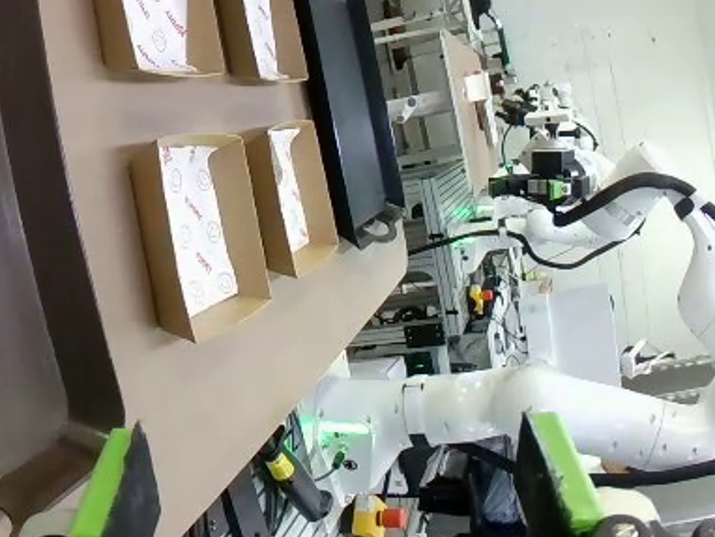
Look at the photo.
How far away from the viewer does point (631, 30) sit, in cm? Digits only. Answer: 406.9
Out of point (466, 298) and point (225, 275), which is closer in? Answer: point (225, 275)
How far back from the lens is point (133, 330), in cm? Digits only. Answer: 43.4
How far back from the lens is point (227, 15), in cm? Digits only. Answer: 59.6
